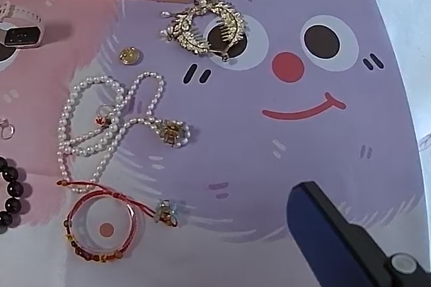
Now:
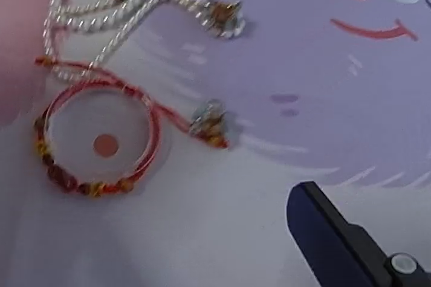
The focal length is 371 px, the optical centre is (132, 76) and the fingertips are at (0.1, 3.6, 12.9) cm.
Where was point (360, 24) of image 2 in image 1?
[289, 108]
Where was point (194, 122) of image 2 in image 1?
[156, 212]
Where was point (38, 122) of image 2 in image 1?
[65, 222]
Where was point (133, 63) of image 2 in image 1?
[117, 175]
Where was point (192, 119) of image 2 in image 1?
[155, 210]
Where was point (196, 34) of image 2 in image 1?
[158, 145]
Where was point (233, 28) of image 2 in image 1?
[182, 139]
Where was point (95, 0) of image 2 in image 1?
[88, 130]
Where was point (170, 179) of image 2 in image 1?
[146, 248]
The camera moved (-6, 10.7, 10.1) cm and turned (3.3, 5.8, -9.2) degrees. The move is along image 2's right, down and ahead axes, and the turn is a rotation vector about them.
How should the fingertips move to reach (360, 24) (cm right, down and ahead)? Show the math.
In image 1: (289, 108)
Lens distortion: too large to triangulate
Estimated depth ≈ 22.9 cm
Right of the camera ≈ 16.5 cm
Down from the camera ≈ -3.7 cm
From the fingertips = (right, down, depth) − fingertips = (16.5, -3.7, 22.9) − (0.1, 3.6, 12.9) = (16.4, -7.3, 10.0) cm
Between the fingers? no
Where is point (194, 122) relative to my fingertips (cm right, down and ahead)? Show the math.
In image 1: (156, 212)
Lens distortion: too large to triangulate
Estimated depth ≈ 18.7 cm
Right of the camera = (x − centre x) × depth ÷ focal length = (194 − 132) × 18.7 ÷ 371 = 3.1 cm
Down from the camera = (y − centre y) × depth ÷ focal length = (122 − 76) × 18.7 ÷ 371 = 2.3 cm
From the fingertips = (right, down, depth) − fingertips = (3.1, 2.3, 18.7) − (0.1, 3.6, 12.9) = (3.0, -1.3, 5.8) cm
Between the fingers? no
